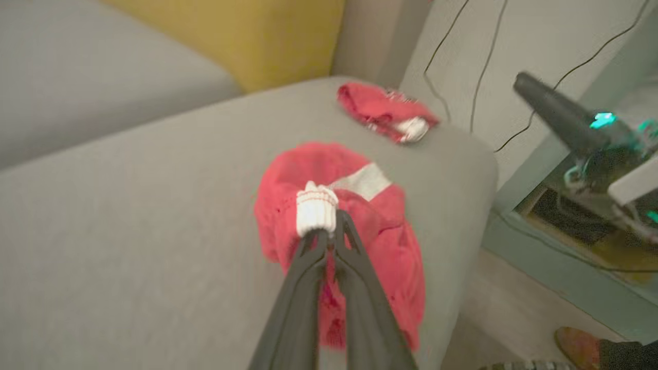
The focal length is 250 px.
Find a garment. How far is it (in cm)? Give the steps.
Location: (394, 114)
Edge pixels: (340, 87), (426, 132)
Span in pixels = √((426 - 340)² + (132 - 87)²) = 97 px
True span ≈ 18.2 cm
Depth = focal length · true span / span in pixels = 250 · 18.2 / 97 = 46.9 cm
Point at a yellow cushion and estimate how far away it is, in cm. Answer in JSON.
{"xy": [266, 37], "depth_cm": 60.7}
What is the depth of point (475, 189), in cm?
43.7
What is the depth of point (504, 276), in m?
0.799
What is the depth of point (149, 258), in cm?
20.9
